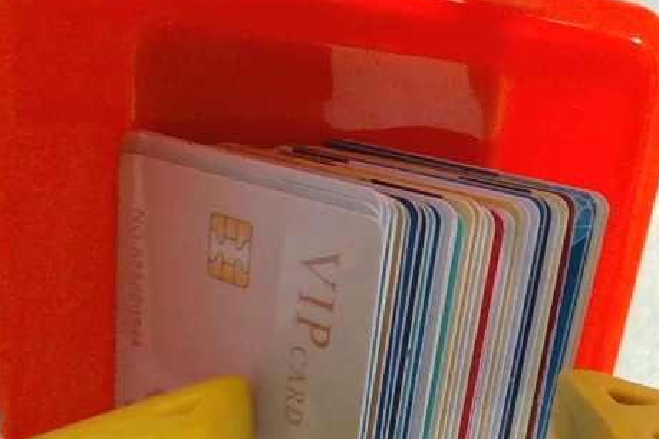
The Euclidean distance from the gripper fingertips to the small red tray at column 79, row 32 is 75 mm.
